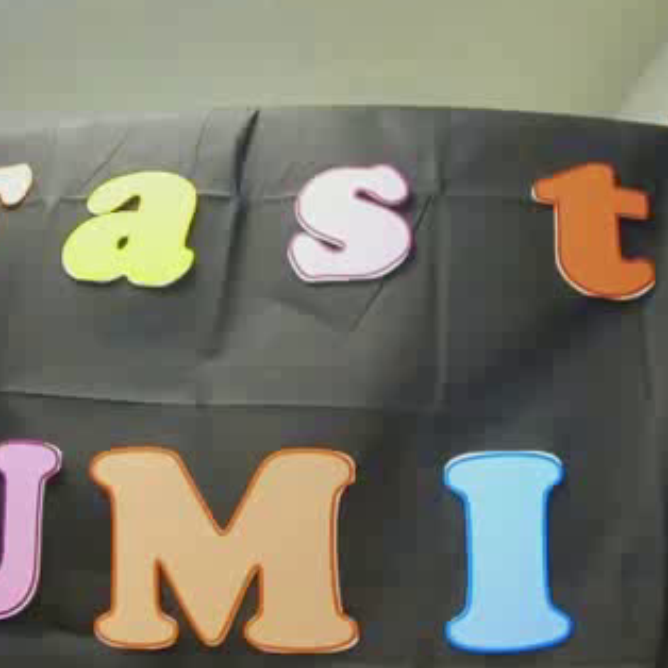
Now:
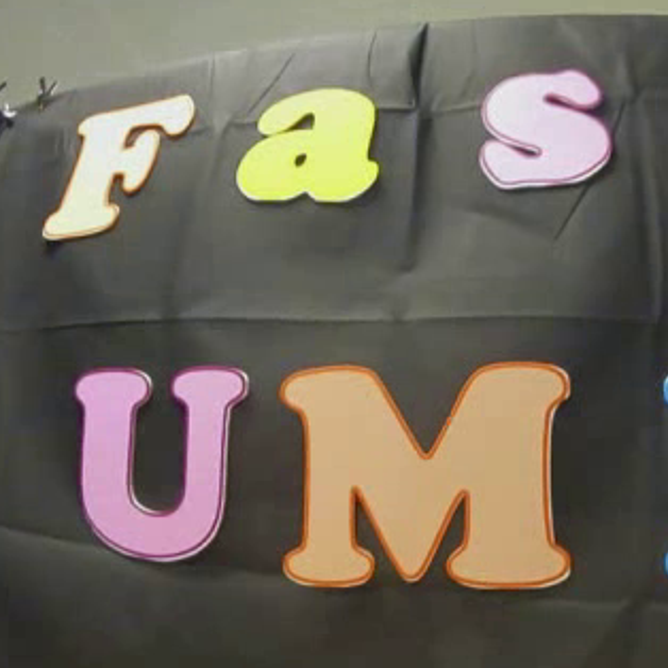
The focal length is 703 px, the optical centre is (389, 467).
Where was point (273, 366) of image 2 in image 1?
[84, 443]
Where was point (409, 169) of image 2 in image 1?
[223, 256]
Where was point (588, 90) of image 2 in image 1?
[396, 186]
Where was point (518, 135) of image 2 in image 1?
[325, 228]
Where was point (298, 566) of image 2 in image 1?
[108, 629]
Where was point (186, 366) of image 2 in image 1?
[5, 438]
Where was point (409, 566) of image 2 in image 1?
[209, 632]
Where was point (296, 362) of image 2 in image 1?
[106, 440]
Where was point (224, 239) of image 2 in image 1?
[47, 315]
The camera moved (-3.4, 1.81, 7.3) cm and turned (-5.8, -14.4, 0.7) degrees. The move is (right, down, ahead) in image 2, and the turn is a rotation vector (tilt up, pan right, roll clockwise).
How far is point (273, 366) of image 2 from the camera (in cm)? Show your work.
Same point in image 1: (84, 443)
Lens distortion: too large to triangulate
Depth by eye ≈ 89.1 cm
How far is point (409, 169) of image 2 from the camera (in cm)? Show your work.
Same point in image 1: (223, 256)
Lens distortion: too large to triangulate
Depth by eye ≈ 90.9 cm
